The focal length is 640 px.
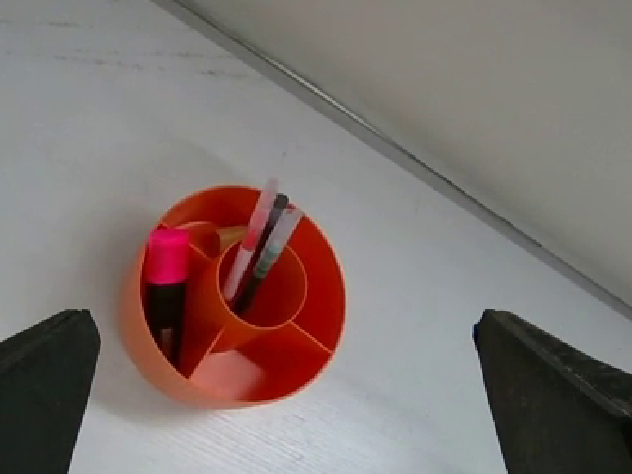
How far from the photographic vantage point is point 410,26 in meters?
0.54

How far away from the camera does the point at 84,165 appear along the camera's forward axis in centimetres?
49.7

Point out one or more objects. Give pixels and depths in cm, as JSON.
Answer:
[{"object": "pink-capped highlighter", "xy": [167, 262], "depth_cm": 39.9}]

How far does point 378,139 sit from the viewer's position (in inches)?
25.55

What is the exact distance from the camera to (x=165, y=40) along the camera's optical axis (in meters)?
0.57

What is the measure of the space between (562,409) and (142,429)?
1.334 feet

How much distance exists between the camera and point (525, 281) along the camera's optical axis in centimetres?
67.9

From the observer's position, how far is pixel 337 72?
61.8cm

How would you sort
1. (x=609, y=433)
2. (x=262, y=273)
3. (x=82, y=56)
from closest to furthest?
(x=609, y=433) → (x=262, y=273) → (x=82, y=56)

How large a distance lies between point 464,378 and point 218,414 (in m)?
0.25

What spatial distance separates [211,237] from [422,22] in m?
0.25

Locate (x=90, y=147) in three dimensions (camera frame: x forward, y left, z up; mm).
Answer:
(504, 178, 70)

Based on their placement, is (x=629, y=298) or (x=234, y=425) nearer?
(x=234, y=425)

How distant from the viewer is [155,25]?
0.57 meters

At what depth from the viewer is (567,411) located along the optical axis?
99 mm

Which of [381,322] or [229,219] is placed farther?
[381,322]

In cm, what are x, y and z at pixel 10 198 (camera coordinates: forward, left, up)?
(46.3, 22.3, 2.8)

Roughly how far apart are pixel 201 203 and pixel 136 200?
0.292 ft
